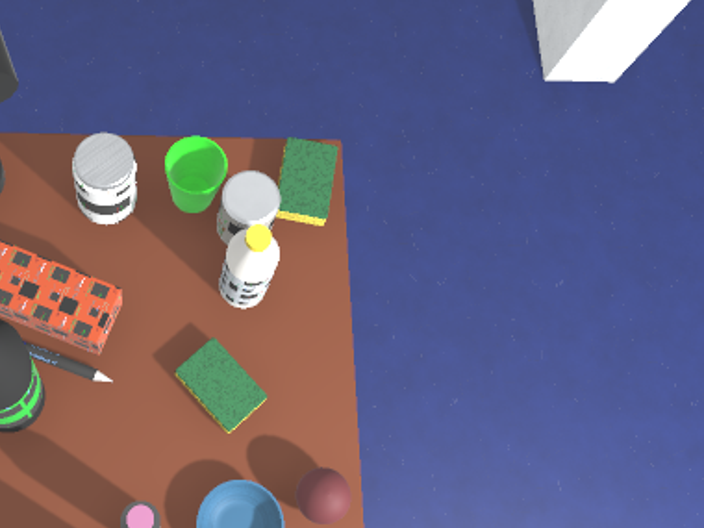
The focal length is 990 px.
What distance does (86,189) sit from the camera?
1197 mm

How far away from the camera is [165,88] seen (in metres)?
2.218

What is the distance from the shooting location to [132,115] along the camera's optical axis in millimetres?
2181

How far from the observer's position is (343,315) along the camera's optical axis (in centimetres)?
133.3

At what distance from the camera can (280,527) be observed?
1.206m

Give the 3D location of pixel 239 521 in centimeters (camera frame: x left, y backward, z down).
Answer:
(13.8, -122.1, 31.4)

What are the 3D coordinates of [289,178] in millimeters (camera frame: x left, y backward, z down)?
(84, -1343, -116)

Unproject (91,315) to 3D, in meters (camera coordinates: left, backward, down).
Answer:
(0.319, -1.193, 0.064)

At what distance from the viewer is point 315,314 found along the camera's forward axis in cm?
132.6

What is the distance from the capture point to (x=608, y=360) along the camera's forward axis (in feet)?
7.298

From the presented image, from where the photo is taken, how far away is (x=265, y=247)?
113.4 cm

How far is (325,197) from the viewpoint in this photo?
1.345 meters
